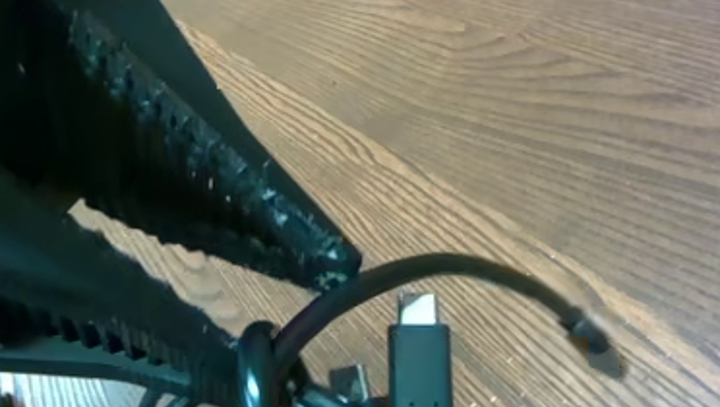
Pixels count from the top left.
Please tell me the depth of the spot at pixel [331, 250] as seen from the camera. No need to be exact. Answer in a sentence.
The range from the camera to the spot at pixel [331, 250] is 12 cm.

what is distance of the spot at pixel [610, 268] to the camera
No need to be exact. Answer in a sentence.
The spot at pixel [610, 268] appears at a camera distance of 35 cm.

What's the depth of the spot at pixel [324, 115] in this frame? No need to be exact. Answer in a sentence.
The camera is separated from the spot at pixel [324, 115] by 54 cm.

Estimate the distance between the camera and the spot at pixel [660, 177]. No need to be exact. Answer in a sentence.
The distance from the camera to the spot at pixel [660, 177] comes out to 37 cm.

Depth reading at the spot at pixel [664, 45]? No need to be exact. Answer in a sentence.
In this image, the depth of the spot at pixel [664, 45] is roughly 43 cm.

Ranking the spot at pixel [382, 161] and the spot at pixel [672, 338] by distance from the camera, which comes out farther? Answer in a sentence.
Comparing the spot at pixel [672, 338] and the spot at pixel [382, 161], the more distant object is the spot at pixel [382, 161].

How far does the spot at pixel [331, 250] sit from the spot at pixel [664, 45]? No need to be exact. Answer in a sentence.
A straight line from the spot at pixel [664, 45] to the spot at pixel [331, 250] would be 38 cm long.

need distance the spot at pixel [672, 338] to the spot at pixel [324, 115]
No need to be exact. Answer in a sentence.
The real-world distance between the spot at pixel [672, 338] and the spot at pixel [324, 115] is approximately 32 cm.

